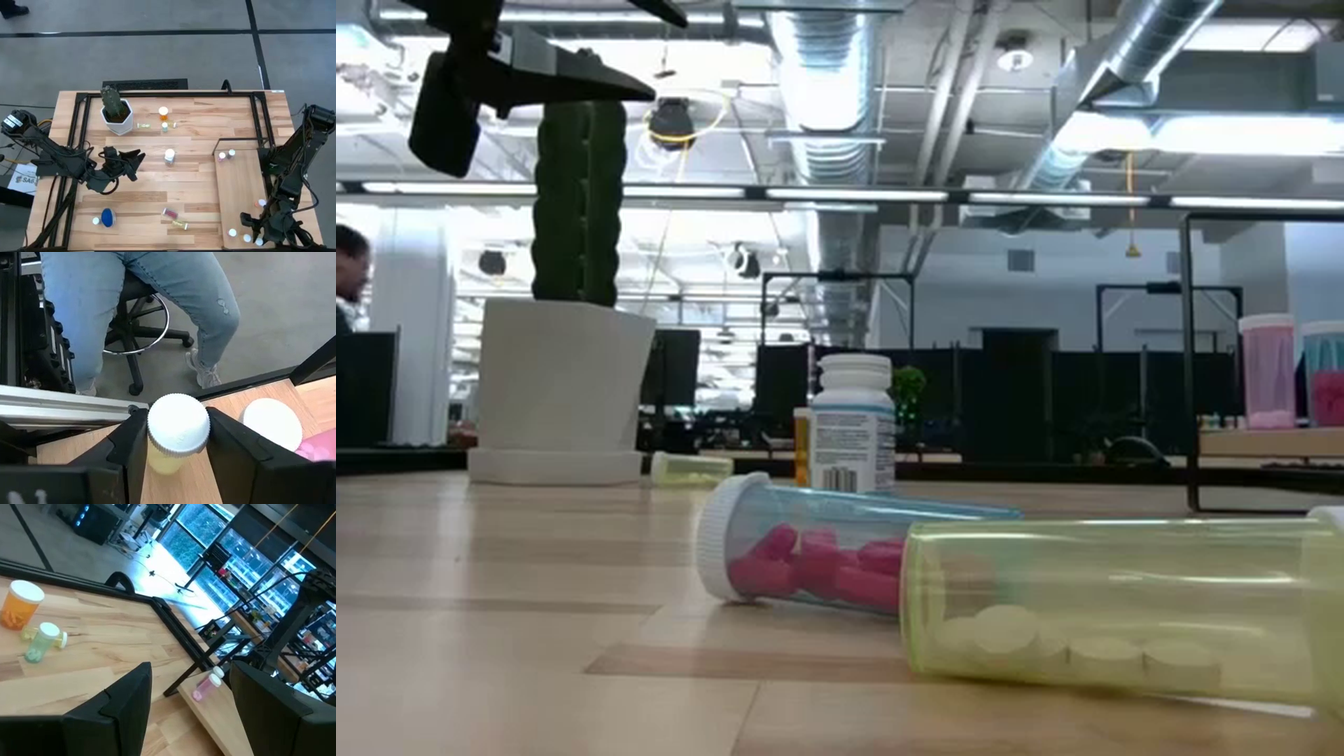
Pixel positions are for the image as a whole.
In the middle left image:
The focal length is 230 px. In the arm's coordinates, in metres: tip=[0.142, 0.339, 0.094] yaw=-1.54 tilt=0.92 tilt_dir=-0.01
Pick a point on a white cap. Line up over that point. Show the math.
White cap: pixel (176, 429)
Where the gripper would land: (175, 418)
Error right in the picture: about -0.001 m
Error up in the picture: about -0.010 m
Picture right, in the arm's axes = (cos(yaw), sin(yaw)) = (cos(-1.54), sin(-1.54)) = (0.031, -1.000)
Picture up, in the arm's axes = (-sin(yaw), cos(yaw)) = (1.000, 0.031)
Move = error right * picture right + error up * picture up = -0.001 * (0.031, -1.000) + (-0.010) * (1.000, 0.031) = (-0.010, 0.001) m
Target = tip + move = (0.142, 0.339) + (-0.010, 0.001) = (0.132, 0.340) m
Length of the move = sqrt((-0.010)^2 + 0.001^2) = 0.010 m
Lined up before the move (within 0.02 m)? 0.010 < 0.02, so yes
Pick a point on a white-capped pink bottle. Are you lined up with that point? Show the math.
White-capped pink bottle: pixel (274, 423)
Where the gripper would land: (175, 418)
Error right in the picture: about 0.042 m
Error up in the picture: about -0.005 m
Picture right, in the arm's axes = (cos(yaw), sin(yaw)) = (cos(-1.54), sin(-1.54)) = (0.031, -1.000)
Picture up, in the arm's axes = (-sin(yaw), cos(yaw)) = (1.000, 0.031)
Move = error right * picture right + error up * picture up = 0.042 * (0.031, -1.000) + (-0.005) * (1.000, 0.031) = (-0.004, -0.042) m
Target = tip + move = (0.142, 0.339) + (-0.004, -0.042) = (0.138, 0.297) m
Length of the move = sqrt((-0.004)^2 + (-0.042)^2) = 0.042 m
Lined up (within 0.02 m)? 0.042 >= 0.02, so no
